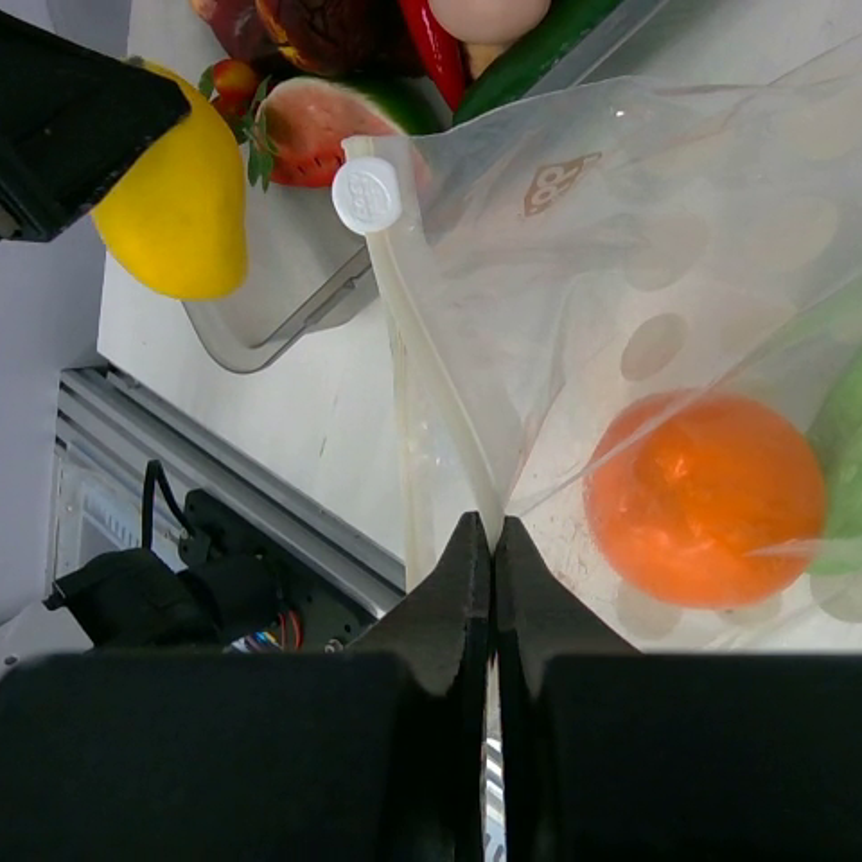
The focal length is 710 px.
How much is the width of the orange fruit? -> 86 mm
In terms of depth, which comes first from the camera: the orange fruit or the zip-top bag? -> the orange fruit
